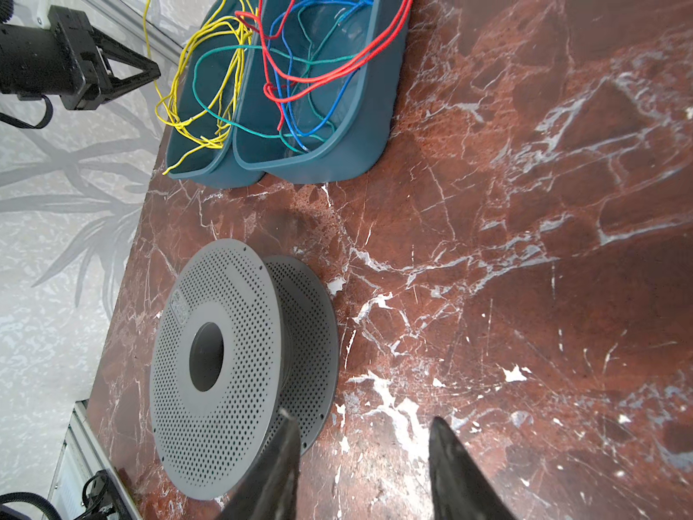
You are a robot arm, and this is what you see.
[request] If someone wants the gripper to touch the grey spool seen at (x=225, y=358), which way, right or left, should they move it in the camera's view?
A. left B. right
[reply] A. left
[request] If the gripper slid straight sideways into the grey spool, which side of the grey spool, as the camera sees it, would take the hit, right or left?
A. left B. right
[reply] B. right
